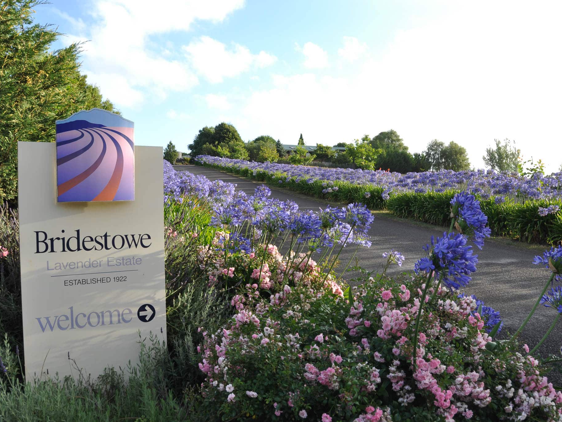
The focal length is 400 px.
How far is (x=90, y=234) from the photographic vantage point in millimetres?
2591

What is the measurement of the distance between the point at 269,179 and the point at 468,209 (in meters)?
20.1

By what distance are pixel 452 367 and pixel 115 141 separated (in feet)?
7.50

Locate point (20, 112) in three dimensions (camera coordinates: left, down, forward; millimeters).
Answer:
(3917, -1475, 6008)

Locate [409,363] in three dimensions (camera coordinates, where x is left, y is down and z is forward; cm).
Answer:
(-58, 69, 179)

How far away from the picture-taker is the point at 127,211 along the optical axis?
105 inches

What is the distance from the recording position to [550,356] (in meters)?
1.99

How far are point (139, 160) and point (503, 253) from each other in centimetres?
656

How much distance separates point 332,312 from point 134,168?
159 cm

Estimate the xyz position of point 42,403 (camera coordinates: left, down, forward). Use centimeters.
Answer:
(110, 89, 184)

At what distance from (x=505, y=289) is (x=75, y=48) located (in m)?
7.49

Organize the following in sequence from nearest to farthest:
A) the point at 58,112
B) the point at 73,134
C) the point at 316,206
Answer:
the point at 73,134
the point at 58,112
the point at 316,206

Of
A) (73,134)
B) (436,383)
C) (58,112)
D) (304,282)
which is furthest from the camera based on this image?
(58,112)

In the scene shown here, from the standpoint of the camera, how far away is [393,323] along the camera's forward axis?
1873mm

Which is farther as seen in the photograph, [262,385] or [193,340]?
[193,340]

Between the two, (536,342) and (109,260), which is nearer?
(109,260)

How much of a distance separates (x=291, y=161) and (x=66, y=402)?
38.4 m

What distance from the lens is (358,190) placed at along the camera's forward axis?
13.7 meters

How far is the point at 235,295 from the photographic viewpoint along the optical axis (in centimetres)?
312

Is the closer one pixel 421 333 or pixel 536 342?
pixel 421 333

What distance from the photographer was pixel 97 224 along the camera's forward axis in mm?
2608

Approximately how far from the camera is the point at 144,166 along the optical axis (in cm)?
270

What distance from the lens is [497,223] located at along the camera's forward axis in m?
8.42
